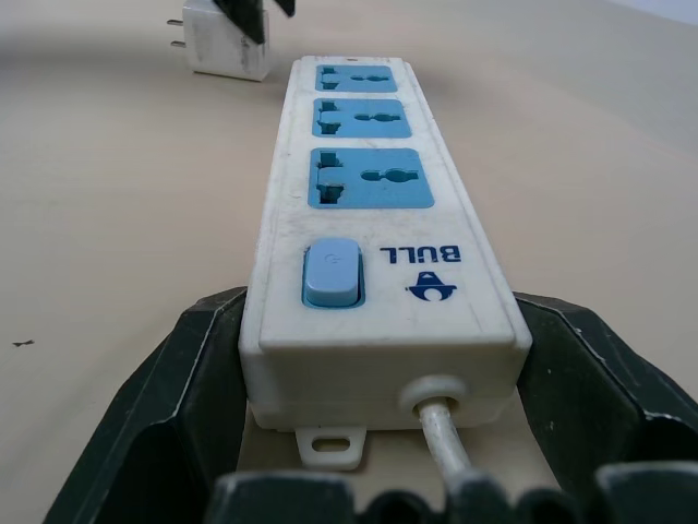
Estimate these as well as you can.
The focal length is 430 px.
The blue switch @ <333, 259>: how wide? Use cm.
around 1.0 cm
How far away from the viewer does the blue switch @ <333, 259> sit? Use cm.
around 8.5 cm
